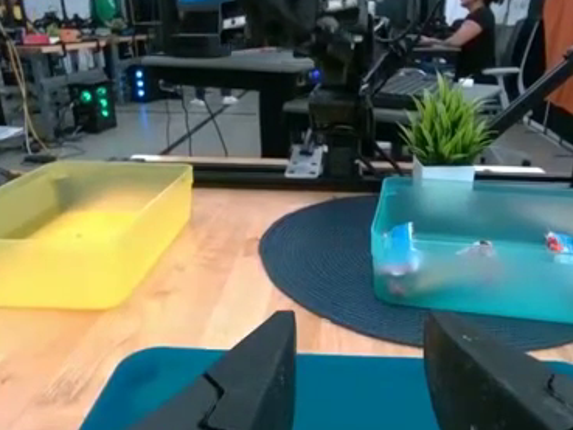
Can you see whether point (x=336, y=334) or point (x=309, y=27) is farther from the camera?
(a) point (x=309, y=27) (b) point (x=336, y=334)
a

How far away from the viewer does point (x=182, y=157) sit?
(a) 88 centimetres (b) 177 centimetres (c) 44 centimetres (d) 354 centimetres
a

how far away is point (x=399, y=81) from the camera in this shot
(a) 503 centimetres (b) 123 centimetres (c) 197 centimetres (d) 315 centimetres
b

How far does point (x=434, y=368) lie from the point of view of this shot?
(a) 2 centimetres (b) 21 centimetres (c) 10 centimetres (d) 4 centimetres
c

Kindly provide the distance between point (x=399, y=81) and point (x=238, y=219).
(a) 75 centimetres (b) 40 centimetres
a

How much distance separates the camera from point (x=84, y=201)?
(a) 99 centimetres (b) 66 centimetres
b

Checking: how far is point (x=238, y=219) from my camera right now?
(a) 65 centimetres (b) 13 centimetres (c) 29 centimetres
a

